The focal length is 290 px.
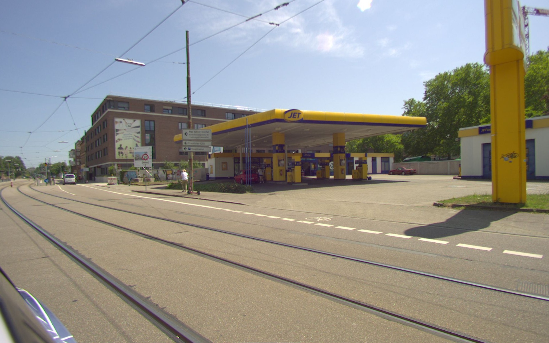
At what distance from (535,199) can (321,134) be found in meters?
21.7

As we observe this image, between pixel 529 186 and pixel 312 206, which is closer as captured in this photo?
pixel 529 186

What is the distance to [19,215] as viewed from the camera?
11.0 metres

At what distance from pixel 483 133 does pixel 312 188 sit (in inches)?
645

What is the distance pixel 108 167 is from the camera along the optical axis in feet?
187

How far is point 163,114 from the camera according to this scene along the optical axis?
211 feet

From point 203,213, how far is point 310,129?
1772 cm

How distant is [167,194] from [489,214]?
727 inches

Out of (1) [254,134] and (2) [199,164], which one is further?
(2) [199,164]

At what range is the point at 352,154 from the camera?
152ft

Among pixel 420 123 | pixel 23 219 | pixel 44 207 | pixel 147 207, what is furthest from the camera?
pixel 420 123

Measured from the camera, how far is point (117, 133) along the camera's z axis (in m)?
59.3

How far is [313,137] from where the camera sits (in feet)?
103

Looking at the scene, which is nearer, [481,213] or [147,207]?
[481,213]

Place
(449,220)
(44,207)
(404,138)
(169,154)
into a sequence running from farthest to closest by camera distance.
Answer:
1. (169,154)
2. (404,138)
3. (44,207)
4. (449,220)

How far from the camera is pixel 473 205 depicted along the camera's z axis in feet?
30.7

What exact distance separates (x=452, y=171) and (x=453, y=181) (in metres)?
21.9

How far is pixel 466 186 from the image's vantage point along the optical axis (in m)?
17.4

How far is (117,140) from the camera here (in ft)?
195

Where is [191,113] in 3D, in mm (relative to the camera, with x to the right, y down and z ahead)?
(-18774, -13289, 68029)

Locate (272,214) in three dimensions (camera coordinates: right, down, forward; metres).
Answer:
(0.06, 1.48, 9.91)

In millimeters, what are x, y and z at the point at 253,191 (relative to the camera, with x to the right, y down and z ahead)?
(-1129, 1310, 18734)

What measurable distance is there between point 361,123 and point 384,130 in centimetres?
805
